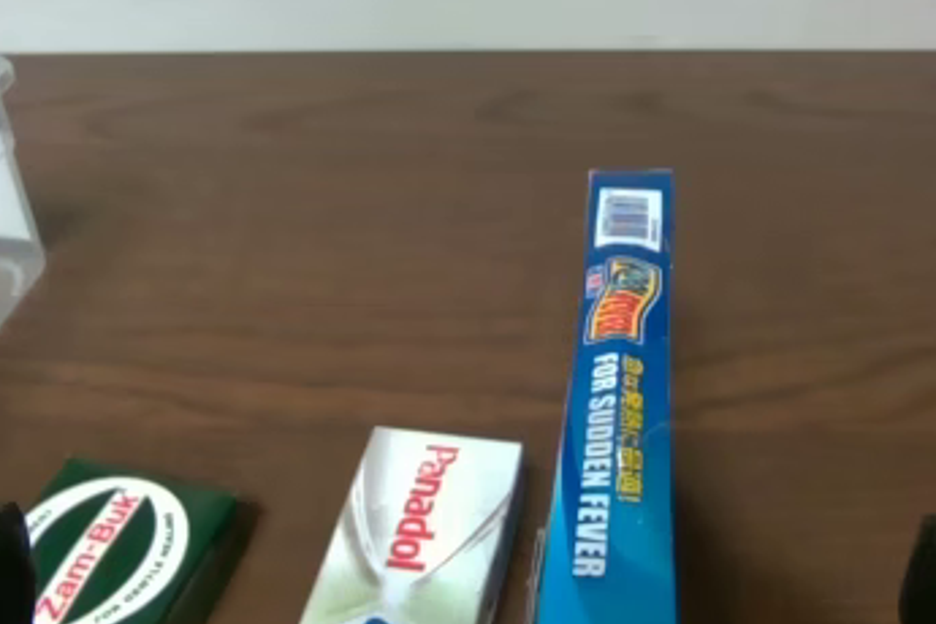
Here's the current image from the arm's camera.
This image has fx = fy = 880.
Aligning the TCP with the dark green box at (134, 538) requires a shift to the left.
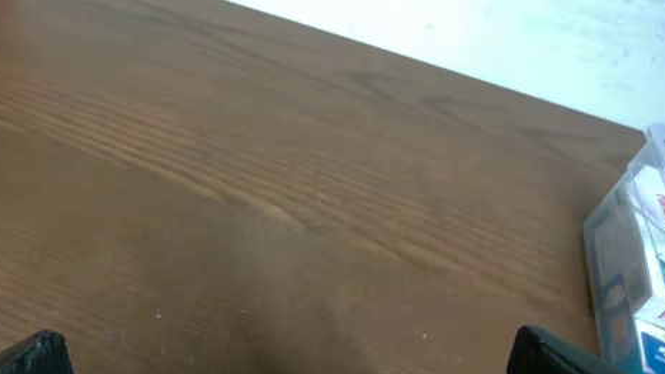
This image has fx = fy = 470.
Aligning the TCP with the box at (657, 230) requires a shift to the right.
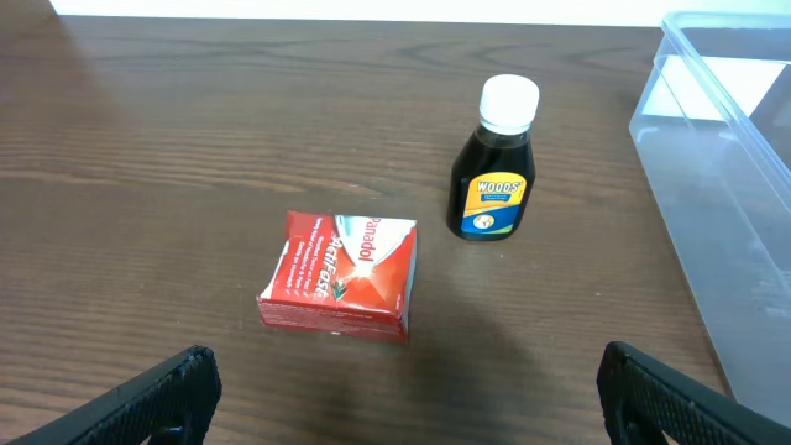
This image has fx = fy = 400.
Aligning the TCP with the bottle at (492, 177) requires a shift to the right.
